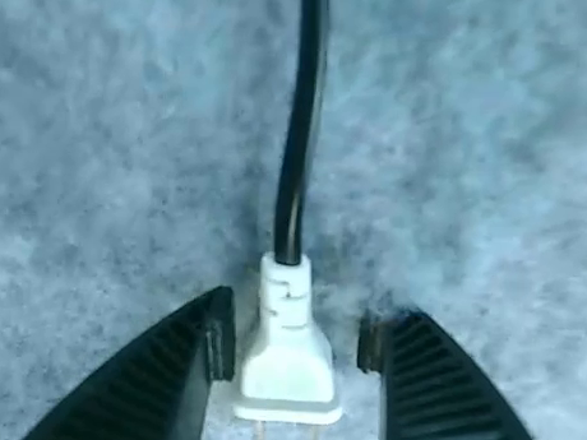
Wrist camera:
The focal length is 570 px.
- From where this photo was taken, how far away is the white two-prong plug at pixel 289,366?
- 12 centimetres
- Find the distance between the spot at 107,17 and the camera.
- 10 centimetres
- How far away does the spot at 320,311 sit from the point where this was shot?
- 13 centimetres
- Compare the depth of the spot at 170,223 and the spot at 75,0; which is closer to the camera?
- The spot at 75,0
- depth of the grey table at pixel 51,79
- 10 centimetres
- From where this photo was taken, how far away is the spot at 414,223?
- 11 centimetres
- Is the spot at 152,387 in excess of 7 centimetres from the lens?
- Yes
